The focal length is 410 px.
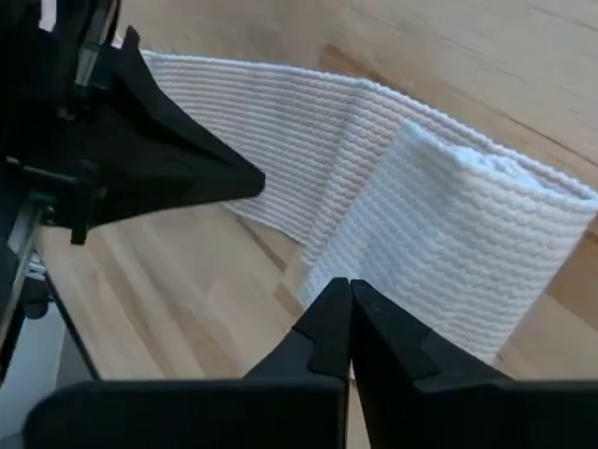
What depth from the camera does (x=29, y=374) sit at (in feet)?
8.637

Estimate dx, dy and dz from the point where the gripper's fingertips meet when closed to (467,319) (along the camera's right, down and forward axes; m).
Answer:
(0.039, 0.011, 0.015)

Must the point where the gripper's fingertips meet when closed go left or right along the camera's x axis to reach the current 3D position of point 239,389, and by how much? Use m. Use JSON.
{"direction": "left", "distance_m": 0.019}

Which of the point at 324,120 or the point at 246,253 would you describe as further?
the point at 246,253

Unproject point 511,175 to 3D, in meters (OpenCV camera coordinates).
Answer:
(0.059, -0.014, 0.110)

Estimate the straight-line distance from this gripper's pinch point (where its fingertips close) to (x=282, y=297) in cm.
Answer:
9.9

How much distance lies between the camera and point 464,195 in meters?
0.114

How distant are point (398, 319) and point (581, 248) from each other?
0.245ft

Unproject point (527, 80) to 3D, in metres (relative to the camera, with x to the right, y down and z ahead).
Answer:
(0.070, -0.044, 0.121)

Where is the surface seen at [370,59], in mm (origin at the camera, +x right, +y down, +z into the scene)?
(28, -65, 157)

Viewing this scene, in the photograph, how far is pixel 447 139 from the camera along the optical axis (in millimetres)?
135

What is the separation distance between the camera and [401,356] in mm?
64

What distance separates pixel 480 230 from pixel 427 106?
0.051m

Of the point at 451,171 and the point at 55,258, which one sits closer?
the point at 451,171

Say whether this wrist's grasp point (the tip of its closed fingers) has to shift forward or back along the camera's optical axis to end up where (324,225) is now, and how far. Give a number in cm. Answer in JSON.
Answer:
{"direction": "forward", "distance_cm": 6.3}

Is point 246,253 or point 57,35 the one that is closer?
point 57,35

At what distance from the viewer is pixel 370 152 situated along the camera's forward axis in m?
0.152

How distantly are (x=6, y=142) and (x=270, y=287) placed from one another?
12.5cm

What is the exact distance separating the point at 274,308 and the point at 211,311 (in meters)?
0.057

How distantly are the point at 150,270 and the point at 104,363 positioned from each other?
138 millimetres

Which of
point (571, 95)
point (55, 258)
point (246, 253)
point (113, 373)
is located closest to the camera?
point (571, 95)

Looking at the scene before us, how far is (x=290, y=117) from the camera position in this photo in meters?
0.178

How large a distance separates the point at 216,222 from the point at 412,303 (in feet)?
0.457

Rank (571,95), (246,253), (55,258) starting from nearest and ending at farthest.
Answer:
(571,95), (246,253), (55,258)

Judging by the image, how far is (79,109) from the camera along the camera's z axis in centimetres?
15.3

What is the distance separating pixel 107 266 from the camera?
13.50 inches

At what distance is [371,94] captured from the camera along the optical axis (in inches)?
5.92
